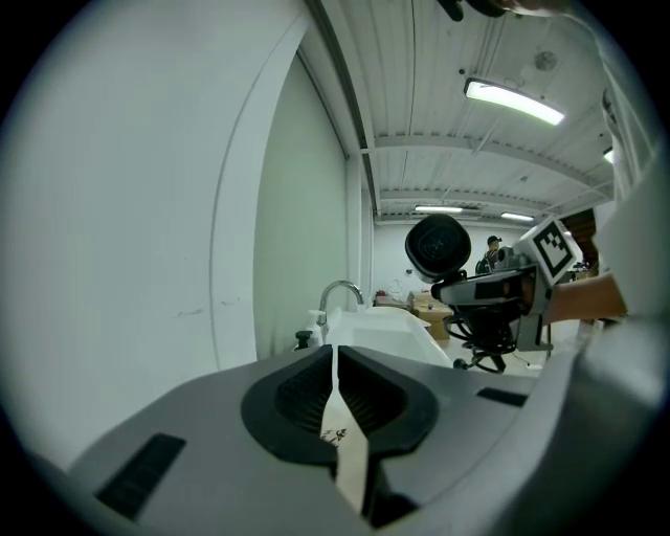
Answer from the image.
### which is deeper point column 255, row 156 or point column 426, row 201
point column 426, row 201

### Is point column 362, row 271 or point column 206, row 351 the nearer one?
point column 206, row 351

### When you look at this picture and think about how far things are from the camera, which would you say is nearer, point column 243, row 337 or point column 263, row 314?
point column 243, row 337

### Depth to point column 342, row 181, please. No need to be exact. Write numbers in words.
one thousand seven hundred eighty millimetres

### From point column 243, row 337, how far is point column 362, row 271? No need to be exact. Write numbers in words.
two thousand seven hundred twenty-nine millimetres

